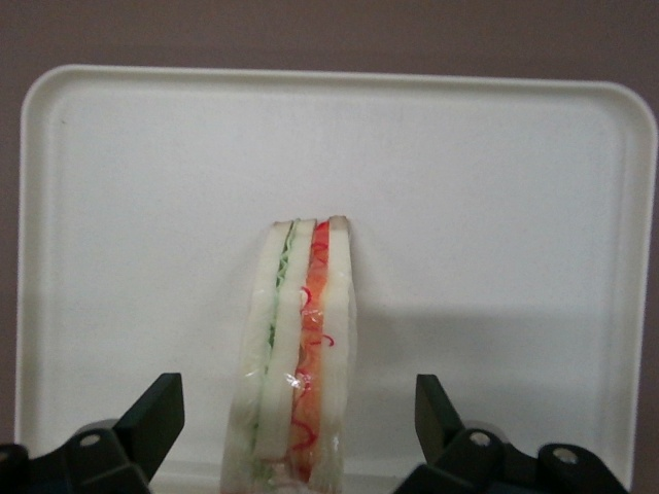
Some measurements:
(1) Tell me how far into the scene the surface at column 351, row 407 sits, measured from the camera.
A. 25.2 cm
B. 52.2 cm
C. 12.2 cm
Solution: A
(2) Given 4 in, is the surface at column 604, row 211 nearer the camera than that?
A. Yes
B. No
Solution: B
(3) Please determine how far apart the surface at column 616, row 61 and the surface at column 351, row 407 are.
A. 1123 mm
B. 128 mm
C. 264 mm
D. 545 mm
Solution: C
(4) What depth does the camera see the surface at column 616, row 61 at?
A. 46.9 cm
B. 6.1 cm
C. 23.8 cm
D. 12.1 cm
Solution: C
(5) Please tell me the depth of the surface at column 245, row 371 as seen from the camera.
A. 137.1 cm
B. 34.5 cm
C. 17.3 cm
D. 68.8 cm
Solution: C
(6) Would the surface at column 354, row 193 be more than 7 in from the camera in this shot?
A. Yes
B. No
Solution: A
